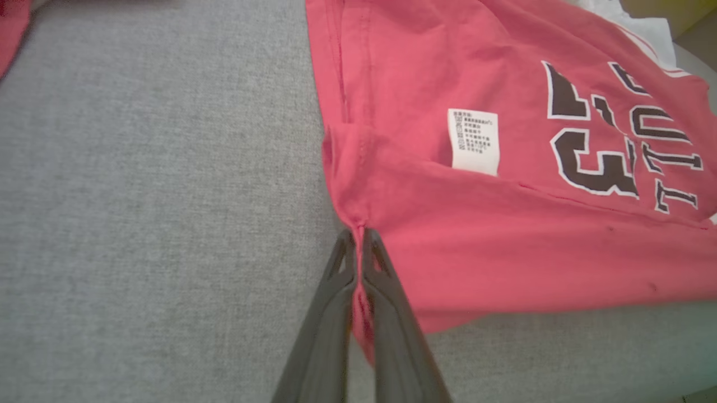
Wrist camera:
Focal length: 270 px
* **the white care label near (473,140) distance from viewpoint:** 130 mm
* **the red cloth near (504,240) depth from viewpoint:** 133 mm
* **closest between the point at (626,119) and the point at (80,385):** the point at (80,385)
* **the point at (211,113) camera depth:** 124 mm
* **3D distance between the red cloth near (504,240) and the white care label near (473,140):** 52 mm
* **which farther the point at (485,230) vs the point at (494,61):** the point at (494,61)
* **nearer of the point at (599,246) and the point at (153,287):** the point at (153,287)
